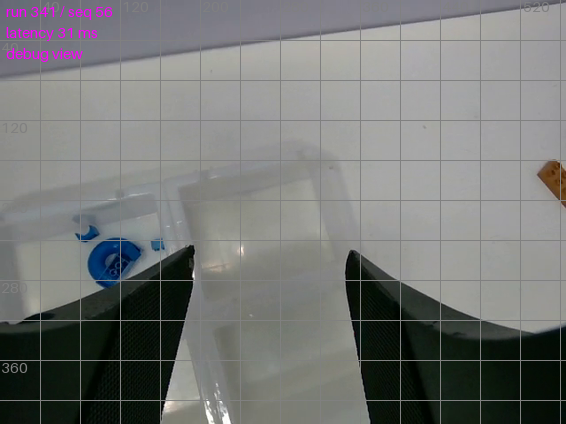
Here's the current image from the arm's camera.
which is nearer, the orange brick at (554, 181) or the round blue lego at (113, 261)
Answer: the round blue lego
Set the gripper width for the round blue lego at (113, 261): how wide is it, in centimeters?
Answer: 4.6 cm
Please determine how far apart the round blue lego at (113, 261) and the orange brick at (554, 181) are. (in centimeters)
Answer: 54.7 cm
